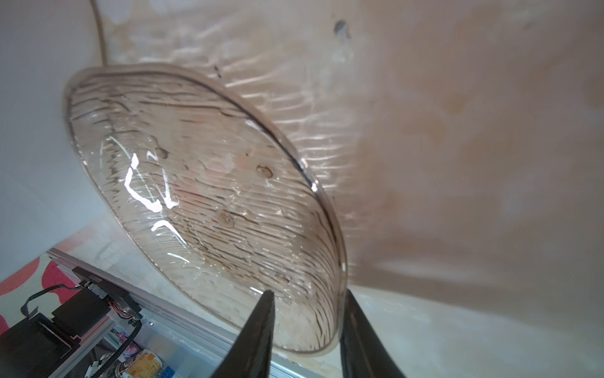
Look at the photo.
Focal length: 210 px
<question>Which is nearer in depth, the point at [169, 99] or the point at [161, 163]?</question>
<answer>The point at [169, 99]</answer>
<question>Compare the depth of the point at [120, 142] and the point at [190, 86]. Which is farther?</question>
<answer>The point at [120, 142]</answer>
<question>What depth would a depth sensor at the camera report for the point at [178, 245]? Roughly is fine. Spell it out.</question>
<answer>Six inches</answer>
